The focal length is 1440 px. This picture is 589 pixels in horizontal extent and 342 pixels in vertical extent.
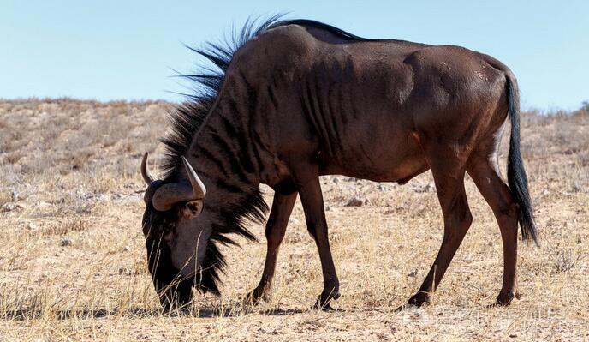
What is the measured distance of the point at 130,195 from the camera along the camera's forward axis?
24.5 metres

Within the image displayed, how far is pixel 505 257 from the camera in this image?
476 inches

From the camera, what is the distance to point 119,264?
622 inches

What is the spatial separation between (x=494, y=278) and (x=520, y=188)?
2.32 metres

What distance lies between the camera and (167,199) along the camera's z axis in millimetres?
11859

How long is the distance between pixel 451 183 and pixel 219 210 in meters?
2.20

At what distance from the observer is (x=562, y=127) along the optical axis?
41656mm

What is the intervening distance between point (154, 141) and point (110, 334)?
32620 millimetres

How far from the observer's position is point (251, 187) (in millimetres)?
12961

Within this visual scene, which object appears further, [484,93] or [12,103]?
[12,103]

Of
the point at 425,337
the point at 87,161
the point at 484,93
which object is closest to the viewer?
the point at 425,337

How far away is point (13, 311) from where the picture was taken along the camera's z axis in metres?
11.3

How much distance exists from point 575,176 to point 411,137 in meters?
14.7

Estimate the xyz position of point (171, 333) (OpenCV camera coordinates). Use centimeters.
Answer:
(-82, 108, 964)

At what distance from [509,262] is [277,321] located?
8.13 ft

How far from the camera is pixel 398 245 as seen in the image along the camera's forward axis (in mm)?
17437

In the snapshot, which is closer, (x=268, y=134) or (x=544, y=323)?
(x=544, y=323)

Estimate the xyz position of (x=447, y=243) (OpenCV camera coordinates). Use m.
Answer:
(1.29, 0.61, 12.12)

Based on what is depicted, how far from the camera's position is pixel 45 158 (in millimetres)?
37062

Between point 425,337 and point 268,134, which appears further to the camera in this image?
point 268,134

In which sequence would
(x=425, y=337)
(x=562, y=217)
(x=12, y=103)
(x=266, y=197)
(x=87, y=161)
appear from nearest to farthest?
(x=425, y=337)
(x=562, y=217)
(x=266, y=197)
(x=87, y=161)
(x=12, y=103)

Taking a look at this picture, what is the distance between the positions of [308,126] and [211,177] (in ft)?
3.62

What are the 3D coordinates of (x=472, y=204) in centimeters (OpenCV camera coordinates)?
(278, 52, 2241)
